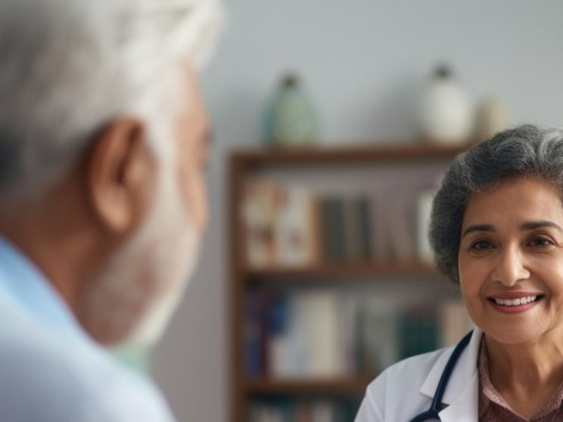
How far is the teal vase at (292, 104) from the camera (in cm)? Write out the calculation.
Edges: (292, 71), (292, 147)
Physical span ~ 28.3 cm
Apparent span = 147 - 71 = 76 px
Focal length ~ 1110 px
Distance = focal length * physical span / apparent span = 1110 * 28.3 / 76 = 413.3 cm
